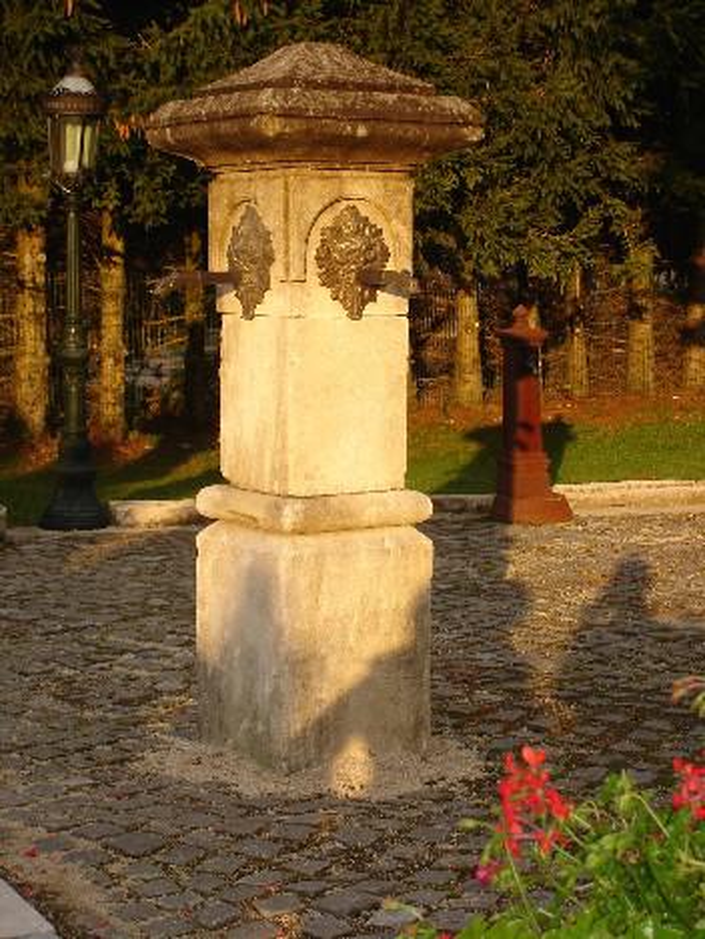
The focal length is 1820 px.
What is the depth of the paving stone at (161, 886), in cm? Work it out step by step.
Endpoints: (136, 887), (181, 887)
True span: about 13.6 cm
Span in the image = 181 - 136 = 45 px
Distance from the camera = focal length * true span / span in the image = 1820 * 13.6 / 45 = 550.0 cm
